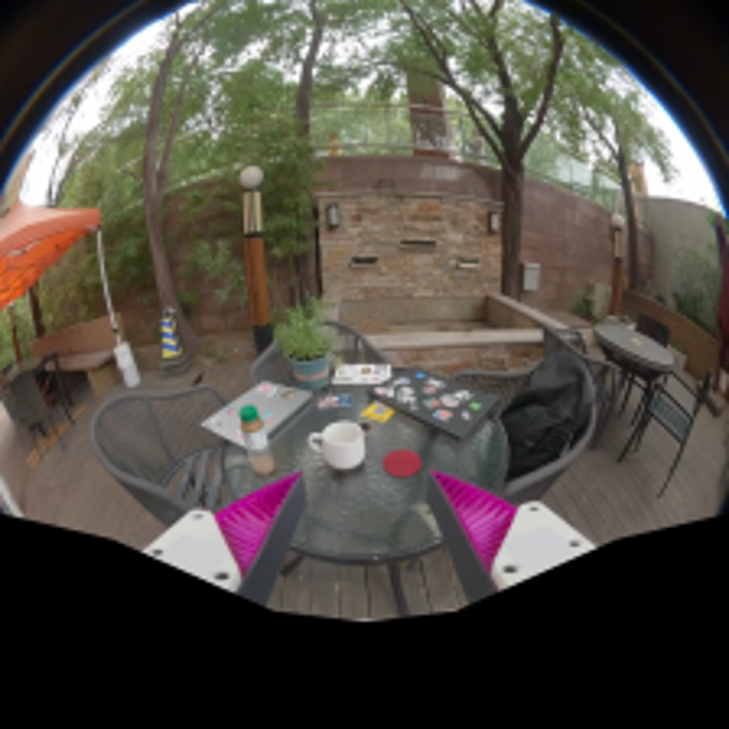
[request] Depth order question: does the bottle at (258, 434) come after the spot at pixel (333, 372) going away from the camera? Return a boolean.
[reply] False
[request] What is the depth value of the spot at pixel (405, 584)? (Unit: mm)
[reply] Approximately 920 millimetres
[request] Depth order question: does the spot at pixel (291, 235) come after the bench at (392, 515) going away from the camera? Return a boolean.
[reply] True
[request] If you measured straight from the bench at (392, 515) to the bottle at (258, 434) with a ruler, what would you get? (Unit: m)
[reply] Approximately 0.322 metres
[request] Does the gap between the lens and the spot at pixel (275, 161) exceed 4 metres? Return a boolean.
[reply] False
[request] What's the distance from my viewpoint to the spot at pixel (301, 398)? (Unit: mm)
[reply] Approximately 876 millimetres
